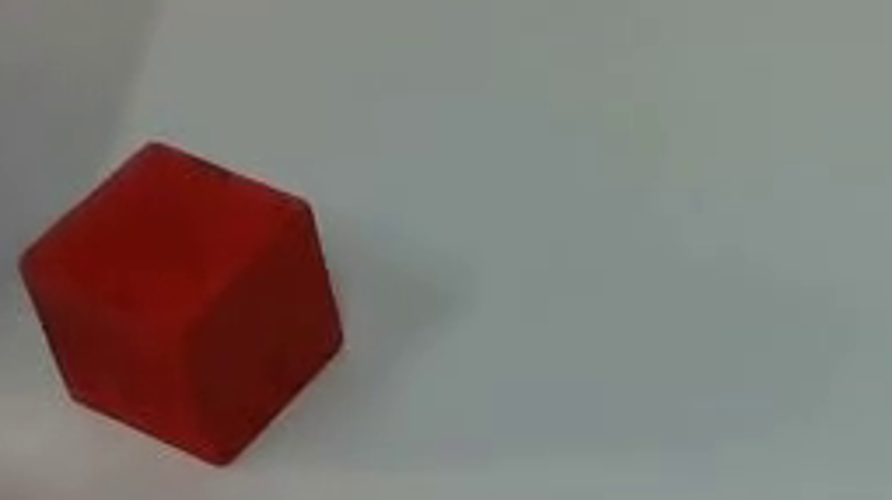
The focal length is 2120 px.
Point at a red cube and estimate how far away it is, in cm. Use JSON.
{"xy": [183, 298], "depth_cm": 49.4}
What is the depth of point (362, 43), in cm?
63.0
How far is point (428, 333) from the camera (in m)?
0.551
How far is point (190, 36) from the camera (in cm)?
63.3
